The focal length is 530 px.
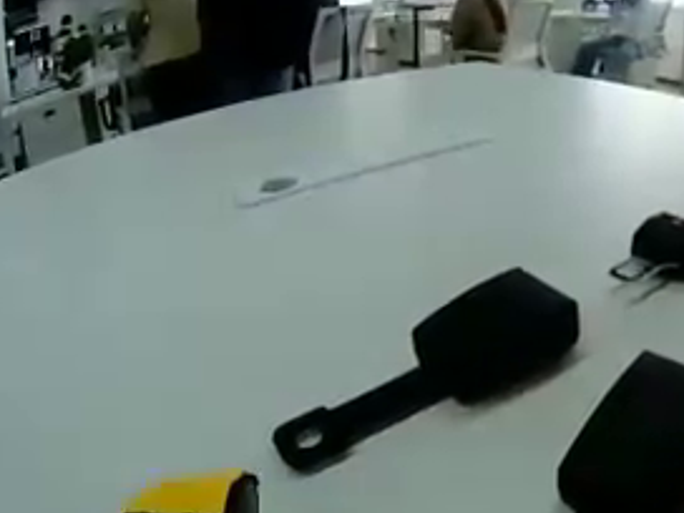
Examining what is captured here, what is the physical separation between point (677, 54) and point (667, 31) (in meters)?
0.280

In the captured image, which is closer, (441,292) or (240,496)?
(240,496)

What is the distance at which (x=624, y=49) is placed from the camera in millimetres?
3080

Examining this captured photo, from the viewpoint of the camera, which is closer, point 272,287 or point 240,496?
point 240,496

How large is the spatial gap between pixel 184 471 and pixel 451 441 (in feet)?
0.395

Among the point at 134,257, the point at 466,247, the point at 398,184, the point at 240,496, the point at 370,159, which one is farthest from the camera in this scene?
the point at 370,159

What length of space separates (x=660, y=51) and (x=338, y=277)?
3.909 meters

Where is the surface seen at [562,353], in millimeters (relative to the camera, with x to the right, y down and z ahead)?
(108, 50, 249)

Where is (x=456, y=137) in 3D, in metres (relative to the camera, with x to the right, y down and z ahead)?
(0.129, -0.138, 0.596)

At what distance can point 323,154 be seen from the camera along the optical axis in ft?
1.965

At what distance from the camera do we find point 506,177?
1.541 ft

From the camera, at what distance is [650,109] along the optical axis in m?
0.637

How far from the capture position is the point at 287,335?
0.299 meters

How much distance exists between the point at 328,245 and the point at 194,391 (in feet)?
0.532

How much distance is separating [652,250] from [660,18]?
12.999 feet

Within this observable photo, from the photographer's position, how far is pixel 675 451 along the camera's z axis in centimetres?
14.7

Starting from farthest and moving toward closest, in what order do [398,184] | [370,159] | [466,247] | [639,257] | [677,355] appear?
[370,159]
[398,184]
[466,247]
[639,257]
[677,355]

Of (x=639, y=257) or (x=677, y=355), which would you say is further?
(x=639, y=257)

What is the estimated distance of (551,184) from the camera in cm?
43.8

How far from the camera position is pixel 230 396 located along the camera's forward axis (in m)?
0.260

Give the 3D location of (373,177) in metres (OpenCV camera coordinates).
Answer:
(0.029, -0.075, 0.510)

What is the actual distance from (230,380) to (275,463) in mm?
62

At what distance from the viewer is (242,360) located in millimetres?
285
